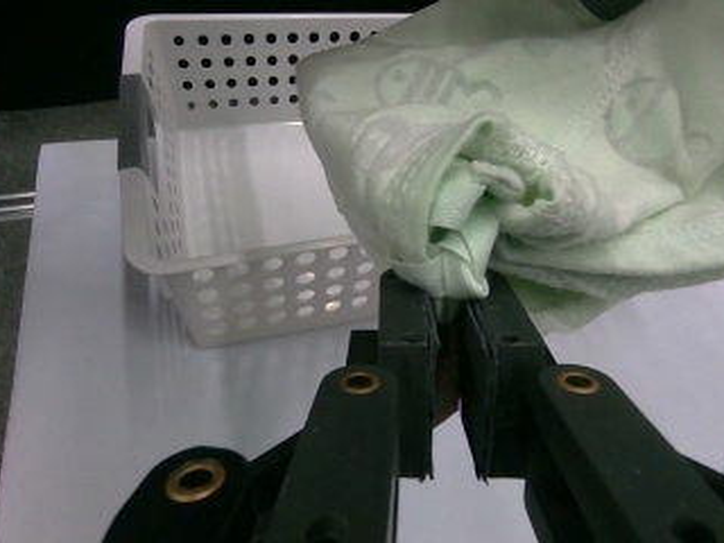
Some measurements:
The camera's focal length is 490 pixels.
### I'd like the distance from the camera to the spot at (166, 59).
33.3 centimetres

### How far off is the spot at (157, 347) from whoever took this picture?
26.8 centimetres

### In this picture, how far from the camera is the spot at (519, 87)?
10.2 centimetres

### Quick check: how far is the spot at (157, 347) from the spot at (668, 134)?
25.3 centimetres

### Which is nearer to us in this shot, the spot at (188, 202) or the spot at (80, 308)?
the spot at (80, 308)

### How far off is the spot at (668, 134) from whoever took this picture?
9.1 centimetres

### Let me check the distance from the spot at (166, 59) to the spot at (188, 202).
9.6 centimetres

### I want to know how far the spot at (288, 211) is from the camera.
33.5 centimetres

